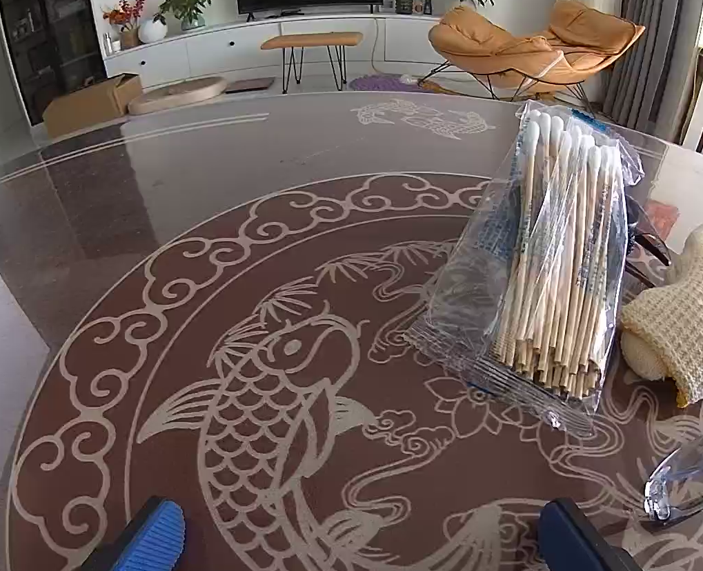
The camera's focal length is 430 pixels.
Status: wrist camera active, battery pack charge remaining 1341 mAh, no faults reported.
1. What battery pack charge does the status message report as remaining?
1341 mAh
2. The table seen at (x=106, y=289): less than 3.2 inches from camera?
No.
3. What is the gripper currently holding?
Nothing.
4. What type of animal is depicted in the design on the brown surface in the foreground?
The design depicts fish with scales and fins.
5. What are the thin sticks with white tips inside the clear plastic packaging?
They are cotton swabs.
